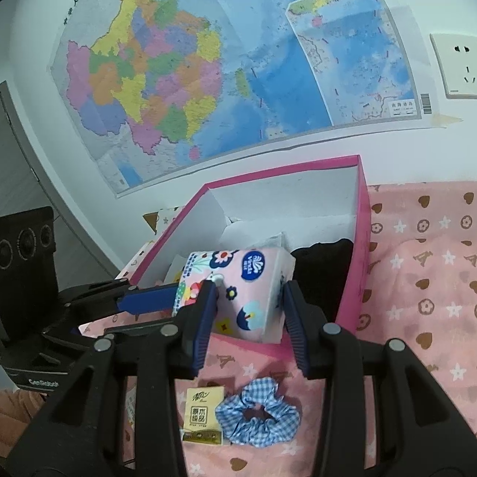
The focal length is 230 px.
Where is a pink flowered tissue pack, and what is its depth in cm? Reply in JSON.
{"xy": [241, 279], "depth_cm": 12.0}
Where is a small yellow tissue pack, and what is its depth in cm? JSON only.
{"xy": [201, 410], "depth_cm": 18.3}
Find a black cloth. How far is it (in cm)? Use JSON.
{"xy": [326, 264], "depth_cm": 22.8}
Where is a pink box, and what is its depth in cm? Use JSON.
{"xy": [283, 168], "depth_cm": 33.1}
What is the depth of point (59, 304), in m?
0.13
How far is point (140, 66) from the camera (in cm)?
32.6
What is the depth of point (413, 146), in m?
0.23
